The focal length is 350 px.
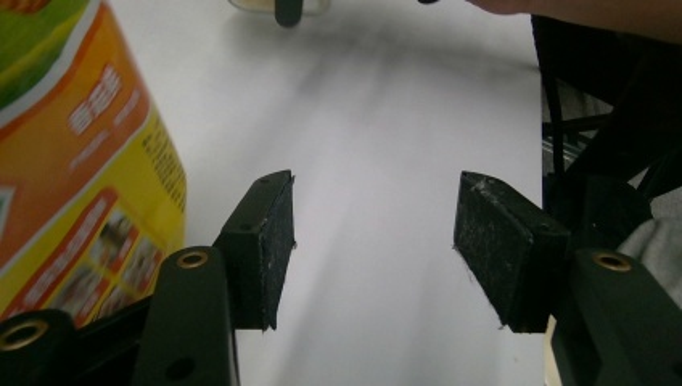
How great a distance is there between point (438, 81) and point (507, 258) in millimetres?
247

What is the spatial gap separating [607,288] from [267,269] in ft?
0.219

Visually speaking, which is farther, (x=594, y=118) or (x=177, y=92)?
(x=594, y=118)

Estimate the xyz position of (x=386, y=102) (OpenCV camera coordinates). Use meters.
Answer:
(0.035, -0.070, 0.268)

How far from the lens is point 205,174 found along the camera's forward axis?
7.99 inches

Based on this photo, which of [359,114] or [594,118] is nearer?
[359,114]

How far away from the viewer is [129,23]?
0.807 feet

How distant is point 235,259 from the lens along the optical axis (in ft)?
0.247

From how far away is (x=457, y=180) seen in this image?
0.247 m

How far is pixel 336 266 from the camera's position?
0.638 ft

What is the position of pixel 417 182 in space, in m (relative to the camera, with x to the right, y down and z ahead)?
(0.052, -0.007, 0.237)

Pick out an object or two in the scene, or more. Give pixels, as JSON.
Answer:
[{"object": "pouch", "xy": [71, 151]}]

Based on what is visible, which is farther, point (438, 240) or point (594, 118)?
point (594, 118)

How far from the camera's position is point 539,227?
72 mm

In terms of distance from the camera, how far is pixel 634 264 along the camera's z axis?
6.8 cm

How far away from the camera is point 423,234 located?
21.9cm

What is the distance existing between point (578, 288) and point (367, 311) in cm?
13.2

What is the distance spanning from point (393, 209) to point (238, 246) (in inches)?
6.21
